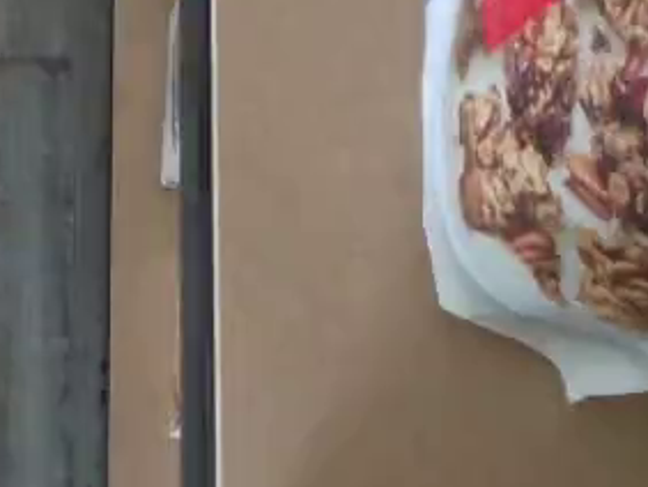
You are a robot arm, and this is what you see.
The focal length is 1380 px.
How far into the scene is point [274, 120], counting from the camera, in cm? 30.4
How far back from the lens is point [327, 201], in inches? 11.9
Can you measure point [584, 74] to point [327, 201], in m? 0.078
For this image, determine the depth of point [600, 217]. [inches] 9.5
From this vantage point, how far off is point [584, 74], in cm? 23.8
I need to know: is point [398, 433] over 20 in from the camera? No.
